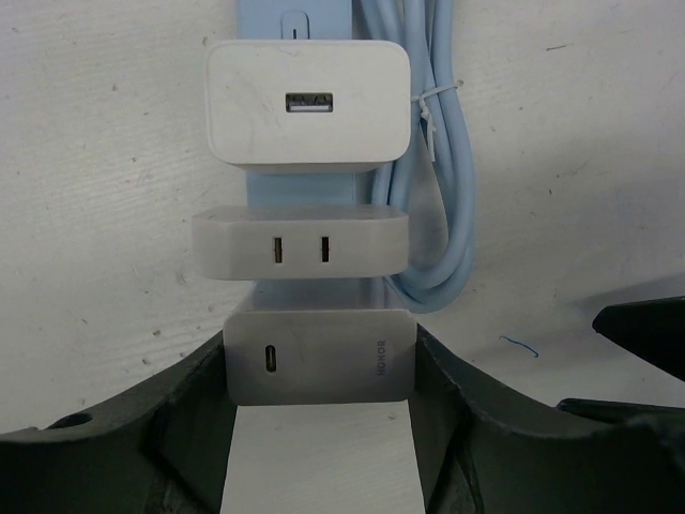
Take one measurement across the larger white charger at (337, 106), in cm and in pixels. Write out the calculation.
Real size ~ 5.3 cm
Opposite edges: (207, 106), (410, 106)
Size in pixels = 410 - 207 = 203 px
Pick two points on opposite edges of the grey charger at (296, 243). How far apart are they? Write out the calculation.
Real size ~ 6.0 cm
Opposite edges: (193, 243), (409, 243)
Size in pixels = 409 - 193 = 216 px
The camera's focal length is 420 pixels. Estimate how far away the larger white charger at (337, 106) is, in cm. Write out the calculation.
Depth = focal length * real size / size in pixels = 420 * 5.3 / 203 = 11.0 cm
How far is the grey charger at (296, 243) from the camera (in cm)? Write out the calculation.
Depth = focal length * real size / size in pixels = 420 * 6.0 / 216 = 11.7 cm
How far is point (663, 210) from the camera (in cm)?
20.7
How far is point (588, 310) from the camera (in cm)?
21.1
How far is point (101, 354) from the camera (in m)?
0.195
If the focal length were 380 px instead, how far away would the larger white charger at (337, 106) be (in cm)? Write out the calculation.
Depth = focal length * real size / size in pixels = 380 * 5.3 / 203 = 9.9 cm
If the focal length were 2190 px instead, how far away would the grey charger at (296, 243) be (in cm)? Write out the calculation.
Depth = focal length * real size / size in pixels = 2190 * 6.0 / 216 = 60.8 cm
